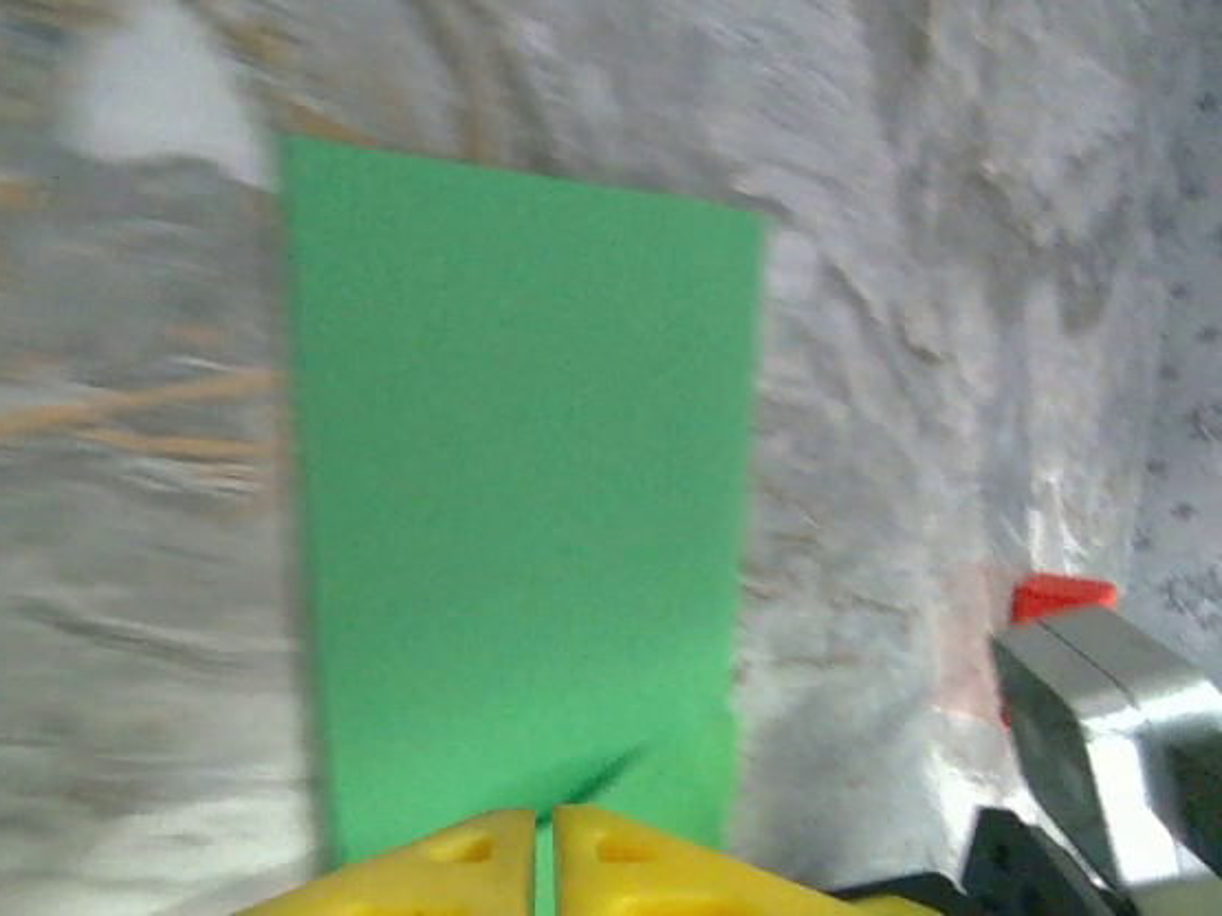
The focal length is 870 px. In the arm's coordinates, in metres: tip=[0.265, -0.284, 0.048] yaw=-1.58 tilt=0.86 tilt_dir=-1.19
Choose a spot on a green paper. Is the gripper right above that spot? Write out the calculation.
Green paper: pixel (520, 384)
Spot straight below the gripper: (349, 762)
Offset right in the picture: about 0.030 m
Offset up in the picture: about 0.050 m
Picture right, in the arm's axes = (cos(yaw), sin(yaw)) = (cos(-1.58), sin(-1.58)) = (-0.009, -1.000)
Picture up, in the arm's axes = (-sin(yaw), cos(yaw)) = (1.000, -0.009)
Move = offset right * picture right + offset up * picture up = 0.030 * (-0.009, -1.000) + 0.050 * (1.000, -0.009) = (0.050, -0.030) m
New position = tip + move = (0.265, -0.284) + (0.050, -0.030) = (0.315, -0.314) m
Length of the move = sqrt(0.050^2 + (-0.030)^2) = 0.058 m
Lined up (within 0.02 m)? 0.058 >= 0.02, so no
